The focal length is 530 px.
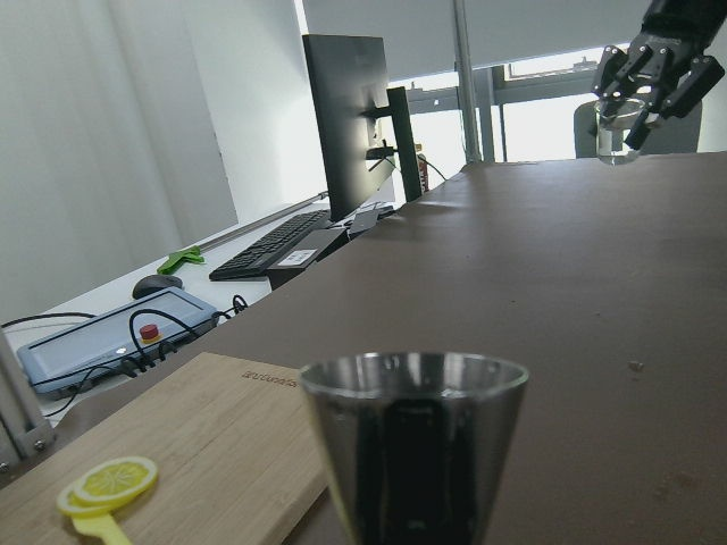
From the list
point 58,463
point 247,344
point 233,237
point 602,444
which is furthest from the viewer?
point 233,237

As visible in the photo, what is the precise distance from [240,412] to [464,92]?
1.103m

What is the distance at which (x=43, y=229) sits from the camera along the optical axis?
2.404m

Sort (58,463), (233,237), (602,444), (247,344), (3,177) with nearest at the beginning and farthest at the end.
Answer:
(602,444) < (58,463) < (247,344) < (233,237) < (3,177)

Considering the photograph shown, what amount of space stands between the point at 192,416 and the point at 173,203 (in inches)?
90.19

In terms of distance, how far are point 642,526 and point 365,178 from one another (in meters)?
0.866

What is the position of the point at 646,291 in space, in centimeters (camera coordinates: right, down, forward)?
(31.6, 1.7, 59.0)

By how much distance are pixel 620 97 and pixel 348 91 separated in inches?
21.50

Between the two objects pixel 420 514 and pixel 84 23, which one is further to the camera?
pixel 84 23

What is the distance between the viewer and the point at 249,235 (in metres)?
1.499

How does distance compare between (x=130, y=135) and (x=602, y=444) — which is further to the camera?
(x=130, y=135)

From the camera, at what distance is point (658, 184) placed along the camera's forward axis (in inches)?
38.09

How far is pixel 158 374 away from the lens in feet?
1.923

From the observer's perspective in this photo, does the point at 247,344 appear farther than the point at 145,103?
No

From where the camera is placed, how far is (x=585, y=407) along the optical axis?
425 millimetres

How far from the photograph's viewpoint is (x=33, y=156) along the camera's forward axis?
235.4cm

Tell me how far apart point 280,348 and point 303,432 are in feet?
0.625

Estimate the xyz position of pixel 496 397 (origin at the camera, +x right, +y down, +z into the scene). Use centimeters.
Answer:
(2.6, 2.4, 10.3)

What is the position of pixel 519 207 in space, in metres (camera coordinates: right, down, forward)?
(0.285, -0.126, 0.971)

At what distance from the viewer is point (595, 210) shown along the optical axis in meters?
0.881

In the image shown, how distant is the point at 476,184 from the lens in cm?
118.2

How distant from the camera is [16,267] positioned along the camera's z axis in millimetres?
2317

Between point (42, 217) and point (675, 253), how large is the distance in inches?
100.33
